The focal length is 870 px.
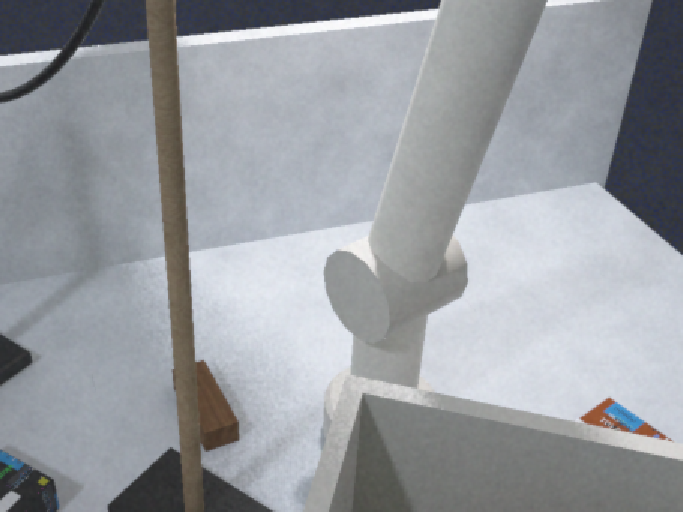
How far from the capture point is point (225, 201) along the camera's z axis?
0.77m

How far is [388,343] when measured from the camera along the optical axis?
21.48 inches

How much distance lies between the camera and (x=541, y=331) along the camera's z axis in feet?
2.38

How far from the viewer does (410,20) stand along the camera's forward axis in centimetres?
73.5

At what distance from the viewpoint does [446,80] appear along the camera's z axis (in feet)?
1.37

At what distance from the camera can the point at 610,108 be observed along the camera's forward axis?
34.37 inches

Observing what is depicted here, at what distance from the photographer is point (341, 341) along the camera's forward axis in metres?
0.70

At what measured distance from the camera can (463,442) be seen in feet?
1.38

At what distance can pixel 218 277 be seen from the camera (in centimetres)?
76.1
